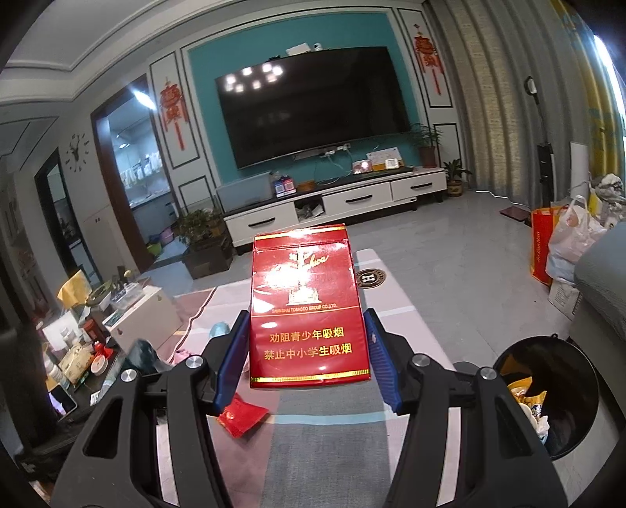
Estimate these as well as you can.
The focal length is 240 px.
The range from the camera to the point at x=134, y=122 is 100.9 inches.
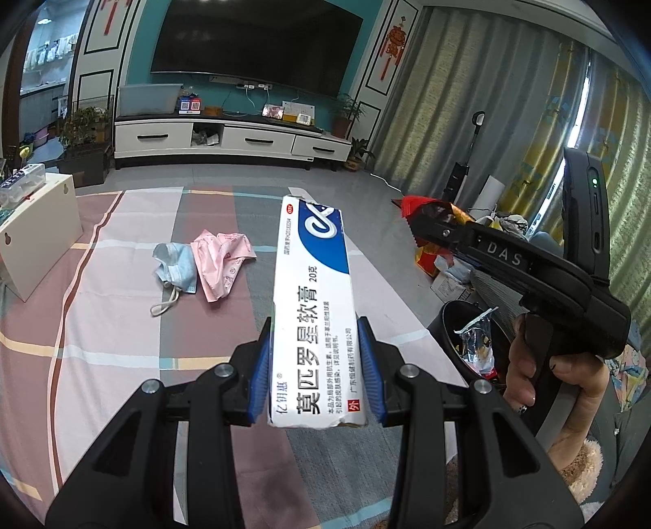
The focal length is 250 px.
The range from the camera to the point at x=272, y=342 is 3.9 inches.
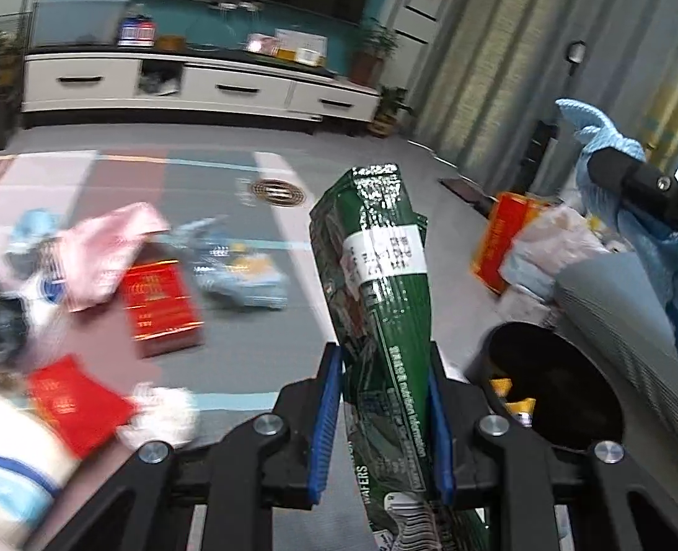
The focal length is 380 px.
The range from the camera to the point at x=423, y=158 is 97.6 inches.
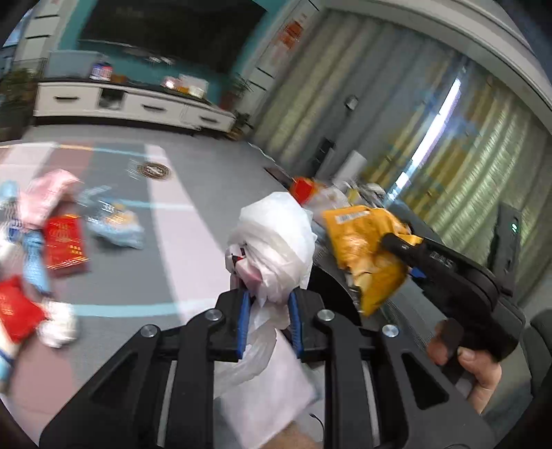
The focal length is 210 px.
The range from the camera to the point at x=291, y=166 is 94.7 inches.
